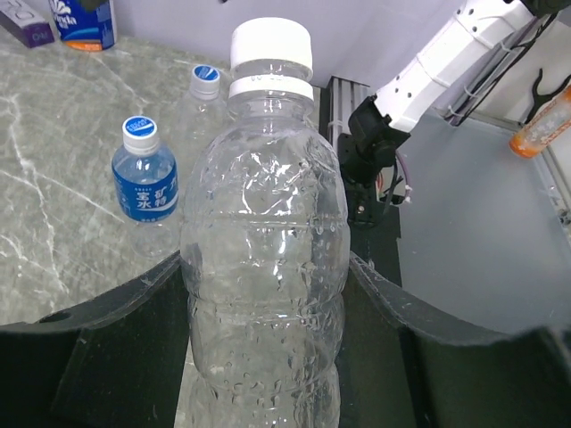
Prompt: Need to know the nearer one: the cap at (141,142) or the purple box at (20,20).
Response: The cap.

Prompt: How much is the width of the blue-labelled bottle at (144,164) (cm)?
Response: 6.1 centimeters.

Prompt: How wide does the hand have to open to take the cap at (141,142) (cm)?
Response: 2.9 centimeters.

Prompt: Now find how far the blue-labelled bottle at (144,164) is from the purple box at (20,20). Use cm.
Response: 51.2 centimeters.

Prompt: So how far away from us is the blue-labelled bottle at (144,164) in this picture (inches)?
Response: 12.9 inches.

